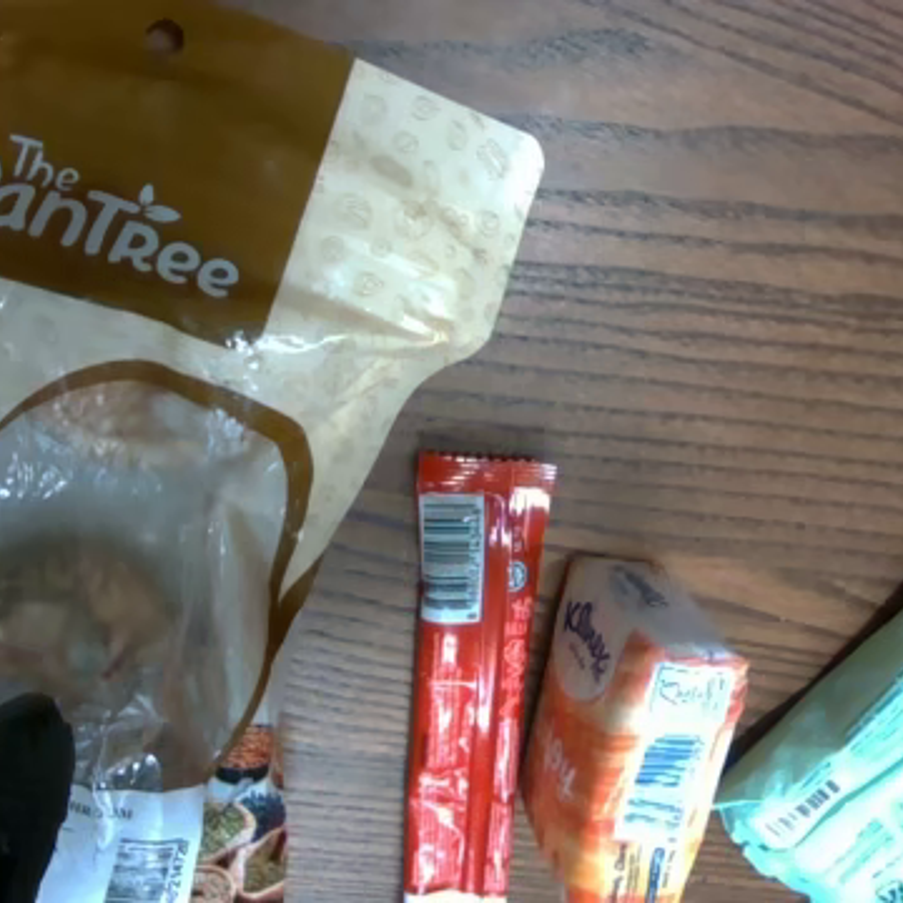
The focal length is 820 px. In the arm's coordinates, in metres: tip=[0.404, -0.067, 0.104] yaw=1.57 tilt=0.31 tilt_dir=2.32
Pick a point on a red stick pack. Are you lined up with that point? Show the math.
Red stick pack: pixel (480, 492)
Going straight down, the gripper lands at: (378, 485)
Error right in the picture ≈ 0.024 m
Error up in the picture ≈ -0.001 m
Picture right, in the arm's axes = (cos(yaw), sin(yaw)) = (cos(1.57), sin(1.57)) = (0.001, 1.000)
Picture up, in the arm's axes = (-sin(yaw), cos(yaw)) = (-1.000, 0.001)
Move = error right · picture right + error up · picture up = 0.024 · (0.001, 1.000) + (-0.001) · (-1.000, 0.001) = (0.001, 0.024) m
Goal = tip + move = (0.404, -0.067) + (0.001, 0.024) = (0.405, -0.043) m
Length of the move = √(0.001² + 0.024²) = 0.024 m
Lined up (within 0.02 m)? 0.024 ≥ 0.02, so no
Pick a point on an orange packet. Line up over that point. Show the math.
Orange packet: pixel (643, 691)
Going straight down, the gripper lands at: (378, 485)
Error right in the picture ≈ 0.049 m
Error up in the picture ≈ -0.033 m
Picture right, in the arm's axes = (cos(yaw), sin(yaw)) = (cos(1.57), sin(1.57)) = (0.001, 1.000)
Picture up, in the arm's axes = (-sin(yaw), cos(yaw)) = (-1.000, 0.001)
Move = error right · picture right + error up · picture up = 0.049 · (0.001, 1.000) + (-0.033) · (-1.000, 0.001) = (0.033, 0.049) m
Goal = tip + move = (0.404, -0.067) + (0.033, 0.049) = (0.437, -0.018) m
Length of the move = √(0.033² + 0.049²) = 0.059 m
Already lined up (within 0.02 m)? 0.059 ≥ 0.02, so no
